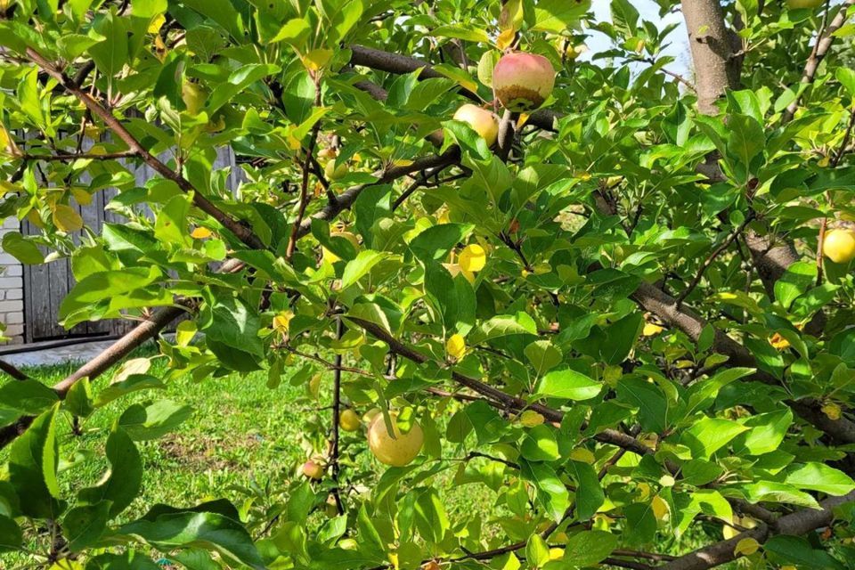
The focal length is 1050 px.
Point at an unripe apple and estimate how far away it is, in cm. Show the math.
Pixel: (523, 80)
Edge pixels: (493, 88), (554, 72)
Apparent span = sqrt((554 - 493)^2 + (88 - 72)^2) = 63 px
Actual span ≈ 6.5 cm
Distance = focal length * actual span / apparent span = 1050 * 6.5 / 63 = 108.3 cm
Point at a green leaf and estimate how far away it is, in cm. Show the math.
Pixel: (36, 467)
Edge pixels: (35, 517), (38, 416)
Apparent span = sqrt((38 - 35)^2 + (517 - 416)^2) = 101 px
Actual span ≈ 7.4 cm
Distance = focal length * actual span / apparent span = 1050 * 7.4 / 101 = 76.9 cm
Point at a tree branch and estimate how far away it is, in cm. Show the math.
Pixel: (144, 152)
Edge pixels: (27, 49), (262, 248)
Apparent span = sqrt((262 - 27)^2 + (248 - 49)^2) = 308 px
Actual span ≈ 27.6 cm
Distance = focal length * actual span / apparent span = 1050 * 27.6 / 308 = 94.1 cm
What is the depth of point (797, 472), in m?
1.053
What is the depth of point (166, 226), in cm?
85.2
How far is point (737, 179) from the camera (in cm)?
116.8
